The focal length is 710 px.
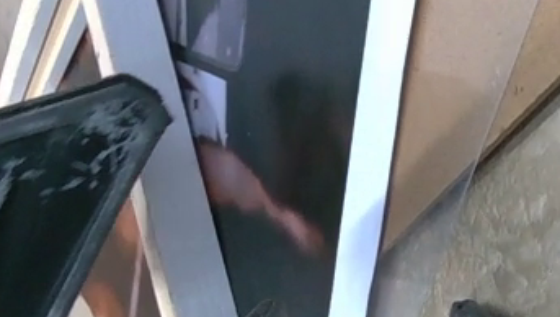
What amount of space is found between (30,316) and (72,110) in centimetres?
4.8

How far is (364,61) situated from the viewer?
161mm

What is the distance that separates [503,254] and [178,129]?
14.1 centimetres

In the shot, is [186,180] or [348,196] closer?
[348,196]

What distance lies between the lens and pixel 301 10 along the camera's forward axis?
0.182m

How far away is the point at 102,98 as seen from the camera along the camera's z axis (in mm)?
168

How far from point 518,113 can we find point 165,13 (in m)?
0.163

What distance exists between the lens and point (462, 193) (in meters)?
0.142

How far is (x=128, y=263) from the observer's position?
339 mm

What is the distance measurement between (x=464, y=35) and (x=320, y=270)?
0.080 m

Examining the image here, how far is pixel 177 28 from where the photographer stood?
25.2cm

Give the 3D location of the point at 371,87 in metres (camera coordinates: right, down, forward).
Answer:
(0.021, -0.016, 0.160)

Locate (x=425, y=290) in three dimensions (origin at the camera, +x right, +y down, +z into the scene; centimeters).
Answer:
(3.3, 3.0, 15.7)

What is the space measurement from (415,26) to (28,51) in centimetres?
24.8

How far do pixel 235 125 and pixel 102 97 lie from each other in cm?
6.0

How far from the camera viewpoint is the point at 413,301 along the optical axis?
0.527ft

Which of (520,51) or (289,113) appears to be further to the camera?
(289,113)

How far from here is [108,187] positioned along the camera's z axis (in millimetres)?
170

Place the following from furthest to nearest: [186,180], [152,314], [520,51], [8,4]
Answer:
[8,4] → [152,314] → [186,180] → [520,51]

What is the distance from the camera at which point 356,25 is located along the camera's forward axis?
163 mm

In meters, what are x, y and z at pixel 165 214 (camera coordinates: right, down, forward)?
(-0.037, 0.019, 0.239)

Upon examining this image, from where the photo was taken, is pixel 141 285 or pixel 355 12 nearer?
pixel 355 12

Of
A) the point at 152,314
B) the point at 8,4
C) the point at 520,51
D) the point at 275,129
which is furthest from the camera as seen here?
the point at 8,4
